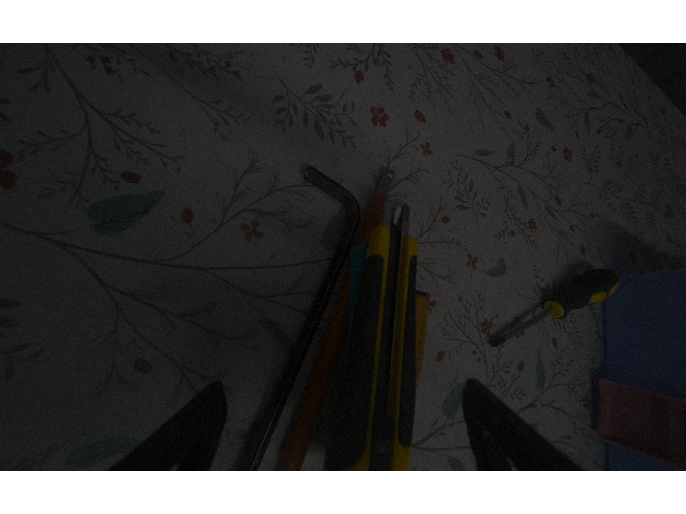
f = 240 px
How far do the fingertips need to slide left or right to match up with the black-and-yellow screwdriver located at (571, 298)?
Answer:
right 20.0cm
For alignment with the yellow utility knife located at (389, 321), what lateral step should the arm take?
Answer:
right 2.6cm
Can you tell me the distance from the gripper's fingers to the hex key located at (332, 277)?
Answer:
6.9cm
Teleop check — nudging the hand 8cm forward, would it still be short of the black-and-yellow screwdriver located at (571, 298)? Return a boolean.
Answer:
true
